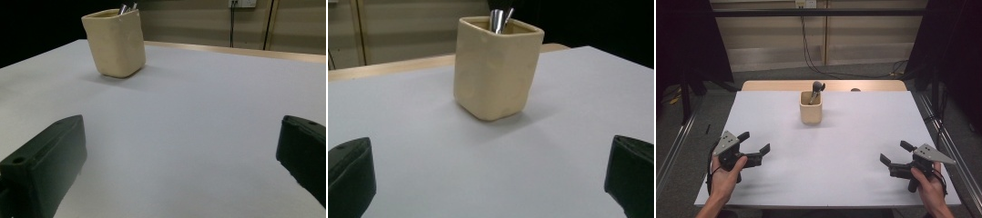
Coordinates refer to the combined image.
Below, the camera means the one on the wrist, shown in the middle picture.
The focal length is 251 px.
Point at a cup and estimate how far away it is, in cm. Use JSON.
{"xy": [497, 66], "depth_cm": 26.6}
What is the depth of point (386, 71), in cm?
46.3
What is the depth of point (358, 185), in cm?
8.0
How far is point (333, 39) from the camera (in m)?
1.268
